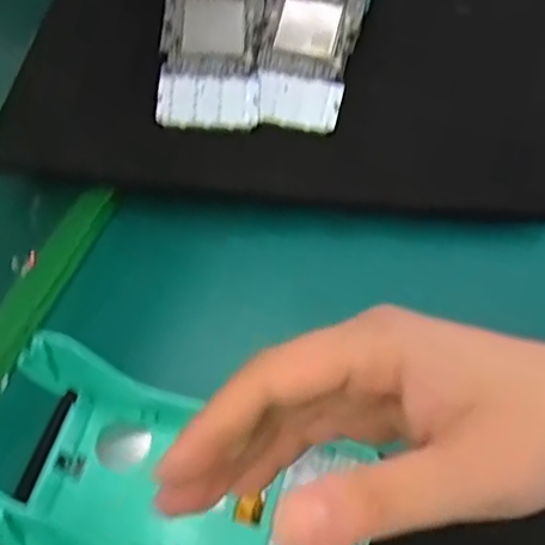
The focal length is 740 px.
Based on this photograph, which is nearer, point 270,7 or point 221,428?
point 221,428

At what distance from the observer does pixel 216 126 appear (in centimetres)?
47.7

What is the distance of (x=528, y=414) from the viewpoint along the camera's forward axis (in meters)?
0.239

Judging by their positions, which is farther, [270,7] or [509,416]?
[270,7]

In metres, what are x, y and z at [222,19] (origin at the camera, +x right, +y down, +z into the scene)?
(-0.033, -0.169, 0.494)

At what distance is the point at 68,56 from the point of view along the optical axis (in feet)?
1.643

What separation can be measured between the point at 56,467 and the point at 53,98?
244 mm

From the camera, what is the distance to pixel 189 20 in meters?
0.488

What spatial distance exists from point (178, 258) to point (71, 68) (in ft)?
0.499

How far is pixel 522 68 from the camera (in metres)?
0.611

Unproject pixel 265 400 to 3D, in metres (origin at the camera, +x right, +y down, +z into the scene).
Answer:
(-0.002, 0.041, 0.241)

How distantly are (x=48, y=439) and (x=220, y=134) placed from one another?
0.218m

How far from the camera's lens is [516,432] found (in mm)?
236

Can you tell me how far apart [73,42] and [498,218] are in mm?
310

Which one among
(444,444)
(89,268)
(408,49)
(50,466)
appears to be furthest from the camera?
(408,49)

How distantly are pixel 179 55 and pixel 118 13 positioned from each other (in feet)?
0.347

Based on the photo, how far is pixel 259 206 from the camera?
0.455m

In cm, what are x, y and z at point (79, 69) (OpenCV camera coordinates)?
(-13.1, -13.7, 49.9)

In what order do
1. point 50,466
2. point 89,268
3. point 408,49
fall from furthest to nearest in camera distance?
point 408,49
point 89,268
point 50,466

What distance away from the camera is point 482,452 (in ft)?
0.761

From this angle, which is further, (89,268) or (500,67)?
(500,67)

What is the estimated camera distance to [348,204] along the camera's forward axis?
17.69 inches

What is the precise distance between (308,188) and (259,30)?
0.407 ft
